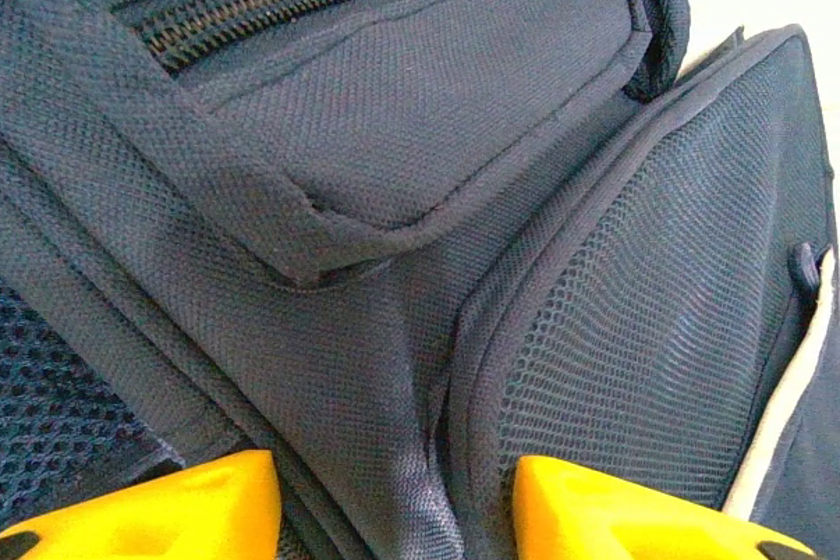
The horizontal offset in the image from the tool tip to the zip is 2.7 centimeters left.
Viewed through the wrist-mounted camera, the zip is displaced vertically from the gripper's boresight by 7.1 centimeters up.
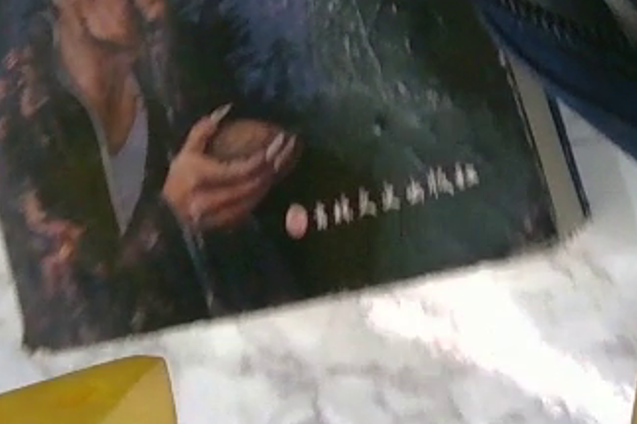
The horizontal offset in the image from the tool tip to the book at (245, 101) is 3.3 centimeters left.
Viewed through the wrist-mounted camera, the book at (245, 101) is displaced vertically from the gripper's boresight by 0.6 centimeters up.
